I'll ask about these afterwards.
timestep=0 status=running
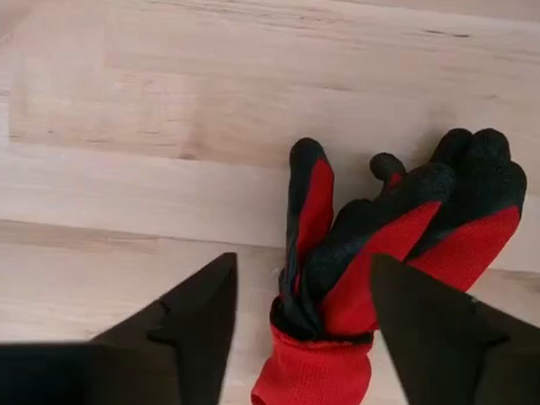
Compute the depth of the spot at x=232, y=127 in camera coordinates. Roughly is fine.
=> 21 cm.
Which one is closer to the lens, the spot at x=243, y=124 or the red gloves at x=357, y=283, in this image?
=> The red gloves at x=357, y=283.
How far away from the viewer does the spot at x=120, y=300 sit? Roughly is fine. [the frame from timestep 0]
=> 23 cm.
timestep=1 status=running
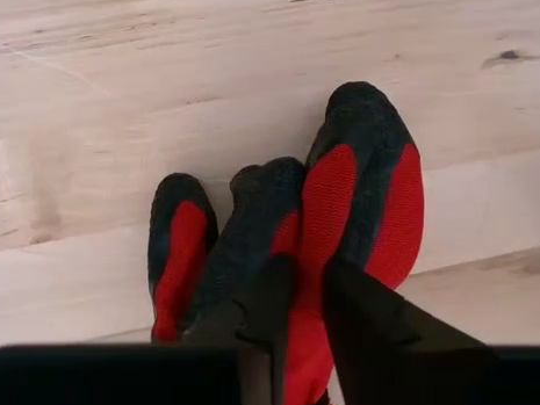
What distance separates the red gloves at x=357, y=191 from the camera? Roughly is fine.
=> 11 cm.
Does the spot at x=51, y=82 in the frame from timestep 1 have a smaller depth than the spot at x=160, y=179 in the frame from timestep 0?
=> Yes.
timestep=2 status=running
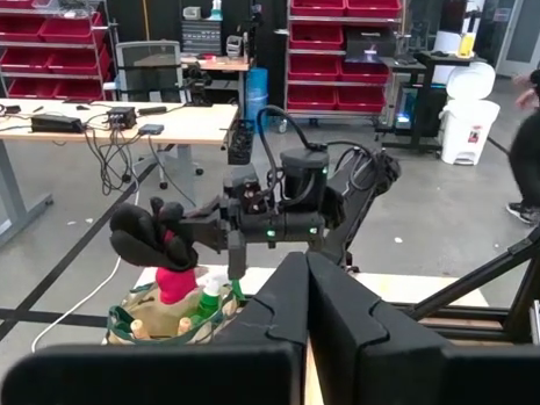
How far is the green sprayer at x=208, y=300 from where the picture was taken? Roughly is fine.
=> 60 cm.
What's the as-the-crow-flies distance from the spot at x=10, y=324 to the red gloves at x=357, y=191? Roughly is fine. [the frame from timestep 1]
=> 16 cm.
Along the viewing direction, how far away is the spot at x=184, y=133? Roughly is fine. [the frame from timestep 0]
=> 21 cm.
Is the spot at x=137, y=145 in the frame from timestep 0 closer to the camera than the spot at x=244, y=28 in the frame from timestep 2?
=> Yes.
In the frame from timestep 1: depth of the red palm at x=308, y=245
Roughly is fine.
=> 10 cm.
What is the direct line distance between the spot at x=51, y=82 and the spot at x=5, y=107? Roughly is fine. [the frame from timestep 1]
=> 2 cm.
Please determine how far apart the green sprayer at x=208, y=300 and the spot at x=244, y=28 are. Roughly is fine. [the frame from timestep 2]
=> 413 cm.
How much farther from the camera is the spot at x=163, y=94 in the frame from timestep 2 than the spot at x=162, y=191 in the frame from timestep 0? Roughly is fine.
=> 266 cm.
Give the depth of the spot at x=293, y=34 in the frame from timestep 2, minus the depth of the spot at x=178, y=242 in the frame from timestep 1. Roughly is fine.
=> 399 cm.
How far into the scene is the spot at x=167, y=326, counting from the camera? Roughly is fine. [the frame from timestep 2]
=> 55 cm.
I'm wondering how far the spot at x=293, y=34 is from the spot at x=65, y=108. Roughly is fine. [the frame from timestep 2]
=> 271 cm.
